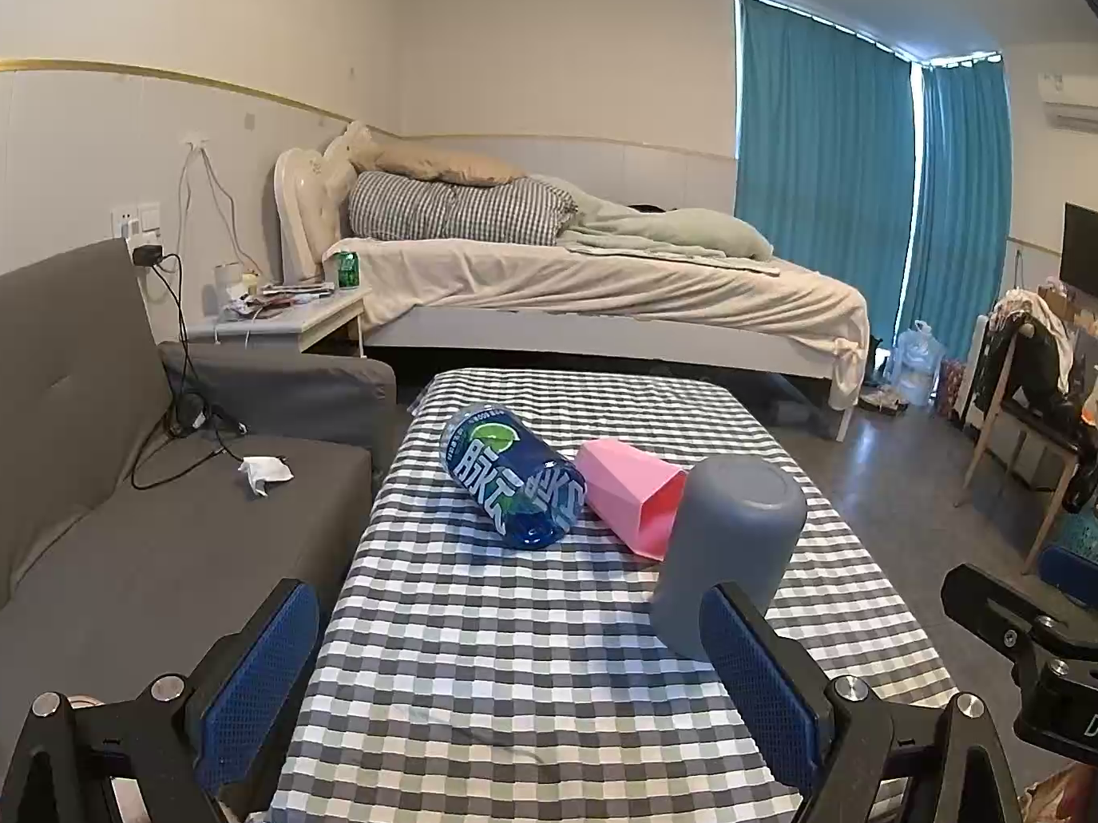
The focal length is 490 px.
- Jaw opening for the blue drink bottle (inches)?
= 2.4
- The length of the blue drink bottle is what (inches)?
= 4.6
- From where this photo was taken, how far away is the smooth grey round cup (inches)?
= 8.2
